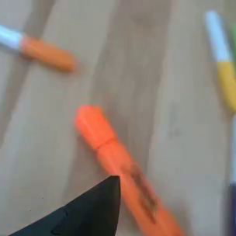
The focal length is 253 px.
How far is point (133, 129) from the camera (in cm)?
16.6
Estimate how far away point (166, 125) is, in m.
0.17
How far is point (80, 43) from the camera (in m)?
0.19
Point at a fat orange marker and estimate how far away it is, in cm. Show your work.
Position in the image: (133, 186)
Edges: (126, 206), (151, 189)
Size in pixels = √((151 − 126)² + (206 − 189)²) = 30 px
True size ≈ 1.7 cm
Depth = focal length × true size / size in pixels = 253 × 1.7 / 30 = 14.3 cm
